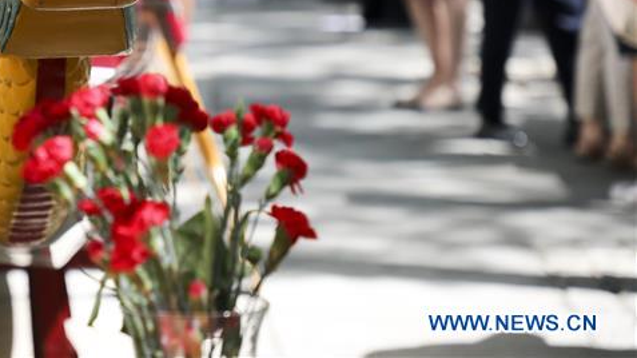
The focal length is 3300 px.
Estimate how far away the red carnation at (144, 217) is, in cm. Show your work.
Edge pixels: (164, 202), (138, 233)
Real size ~ 6.9 cm
Size in pixels = sqrt((164 - 138)**2 + (233 - 202)**2) = 40 px
Distance from the camera = focal length * real size / size in pixels = 3300 * 6.9 / 40 = 569.2 cm
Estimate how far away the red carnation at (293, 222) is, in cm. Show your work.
Edge pixels: (270, 209), (317, 237)
Real size ~ 10.0 cm
Size in pixels = sqrt((317 - 270)**2 + (237 - 209)**2) = 55 px
Distance from the camera = focal length * real size / size in pixels = 3300 * 10.0 / 55 = 600.0 cm
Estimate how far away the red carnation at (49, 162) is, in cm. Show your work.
Edge pixels: (66, 135), (32, 183)
Real size ~ 10.7 cm
Size in pixels = sqrt((66 - 32)**2 + (183 - 135)**2) = 59 px
Distance from the camera = focal length * real size / size in pixels = 3300 * 10.7 / 59 = 598.5 cm
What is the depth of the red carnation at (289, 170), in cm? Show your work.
Edge pixels: (292, 150), (292, 192)
Real size ~ 7.9 cm
Size in pixels = 192 - 150 = 42 px
Distance from the camera = focal length * real size / size in pixels = 3300 * 7.9 / 42 = 620.7 cm
